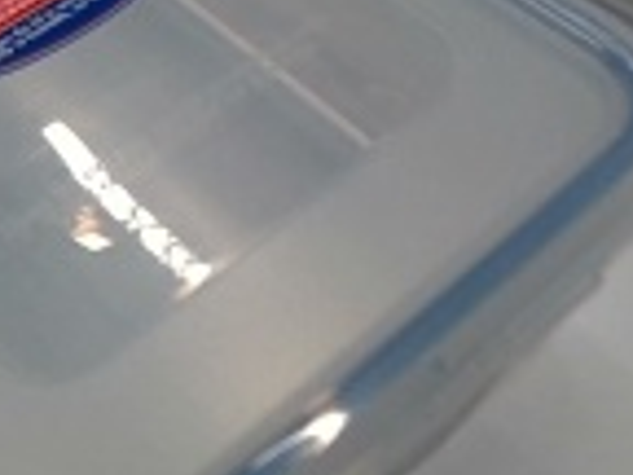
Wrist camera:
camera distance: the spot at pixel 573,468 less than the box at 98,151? no
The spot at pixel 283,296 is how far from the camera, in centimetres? around 12.5 centimetres
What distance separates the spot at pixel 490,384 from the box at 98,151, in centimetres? around 9.0 centimetres
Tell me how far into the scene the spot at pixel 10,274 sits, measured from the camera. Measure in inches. around 5.0 inches
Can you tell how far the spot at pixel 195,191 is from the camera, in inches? around 5.2 inches
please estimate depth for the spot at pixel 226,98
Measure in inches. around 5.6 inches
